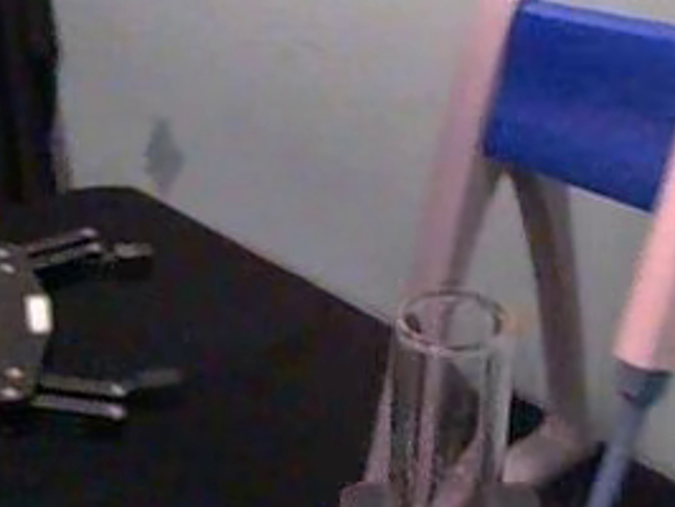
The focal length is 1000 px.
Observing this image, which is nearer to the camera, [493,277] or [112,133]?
[493,277]

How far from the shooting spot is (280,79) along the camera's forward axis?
743 millimetres

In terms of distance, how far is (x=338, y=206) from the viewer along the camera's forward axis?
0.73 meters

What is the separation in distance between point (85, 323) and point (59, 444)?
0.495 feet

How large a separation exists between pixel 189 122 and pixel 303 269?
17.6 centimetres

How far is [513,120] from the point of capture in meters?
0.41

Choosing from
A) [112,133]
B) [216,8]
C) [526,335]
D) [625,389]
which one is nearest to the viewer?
[625,389]

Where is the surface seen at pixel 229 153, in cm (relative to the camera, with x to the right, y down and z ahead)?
(-8.8, -8.3, 82.8)

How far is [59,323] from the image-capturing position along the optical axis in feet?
2.35

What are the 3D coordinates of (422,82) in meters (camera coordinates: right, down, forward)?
(0.054, -0.109, 0.627)

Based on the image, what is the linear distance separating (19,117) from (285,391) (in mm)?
539

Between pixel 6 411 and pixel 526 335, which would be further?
pixel 526 335

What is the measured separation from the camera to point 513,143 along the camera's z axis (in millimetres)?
414

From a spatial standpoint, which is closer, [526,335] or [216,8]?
[526,335]

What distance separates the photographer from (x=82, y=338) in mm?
695

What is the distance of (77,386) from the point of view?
1.376ft

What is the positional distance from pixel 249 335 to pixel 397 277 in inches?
4.30

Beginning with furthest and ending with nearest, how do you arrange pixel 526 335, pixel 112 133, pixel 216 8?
pixel 112 133 > pixel 216 8 > pixel 526 335

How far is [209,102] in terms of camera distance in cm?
83.0

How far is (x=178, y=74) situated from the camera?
2.799 ft

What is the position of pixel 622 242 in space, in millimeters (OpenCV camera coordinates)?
(156, -7, 538)

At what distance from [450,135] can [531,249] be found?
94 mm

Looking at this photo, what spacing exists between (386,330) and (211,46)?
276mm
